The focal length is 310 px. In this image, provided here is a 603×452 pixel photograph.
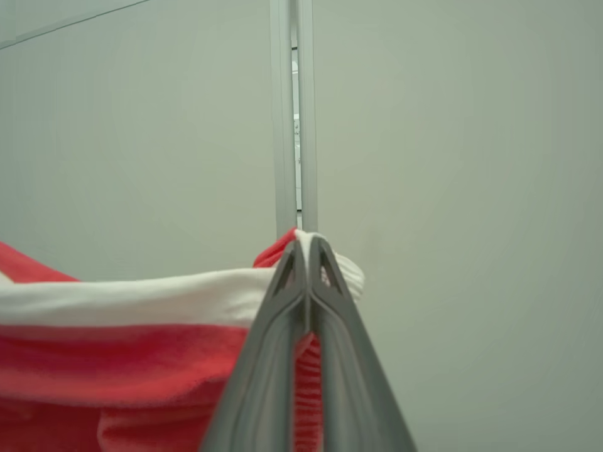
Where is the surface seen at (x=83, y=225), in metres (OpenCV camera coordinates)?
(-0.493, -0.002, 0.682)

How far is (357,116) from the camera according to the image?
552 mm

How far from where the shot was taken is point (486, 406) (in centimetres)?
48.9

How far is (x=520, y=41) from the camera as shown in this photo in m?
0.489

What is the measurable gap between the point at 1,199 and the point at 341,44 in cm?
90.2

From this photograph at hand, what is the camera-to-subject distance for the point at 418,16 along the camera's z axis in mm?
529

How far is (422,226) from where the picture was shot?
52.0cm

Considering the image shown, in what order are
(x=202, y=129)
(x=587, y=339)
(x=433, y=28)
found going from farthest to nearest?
1. (x=202, y=129)
2. (x=433, y=28)
3. (x=587, y=339)

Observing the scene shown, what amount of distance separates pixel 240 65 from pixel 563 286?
2.196 ft

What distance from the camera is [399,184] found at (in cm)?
53.1

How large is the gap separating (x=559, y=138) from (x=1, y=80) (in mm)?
1246

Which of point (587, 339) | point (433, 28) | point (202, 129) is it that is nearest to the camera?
point (587, 339)

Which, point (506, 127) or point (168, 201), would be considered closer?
point (506, 127)

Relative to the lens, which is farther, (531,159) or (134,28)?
(134,28)

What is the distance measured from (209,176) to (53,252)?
44.2 cm

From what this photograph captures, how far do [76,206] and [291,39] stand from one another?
0.594m

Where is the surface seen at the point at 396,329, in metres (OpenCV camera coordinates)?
(0.162, 0.176, 0.527)

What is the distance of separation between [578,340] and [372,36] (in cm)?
59.5

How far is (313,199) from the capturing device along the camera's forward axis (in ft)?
1.856

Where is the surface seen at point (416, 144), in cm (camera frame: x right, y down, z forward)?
(19.4, -13.8, 52.6)

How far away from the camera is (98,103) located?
68.0cm

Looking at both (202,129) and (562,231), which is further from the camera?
(202,129)

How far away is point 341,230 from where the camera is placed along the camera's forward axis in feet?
1.819
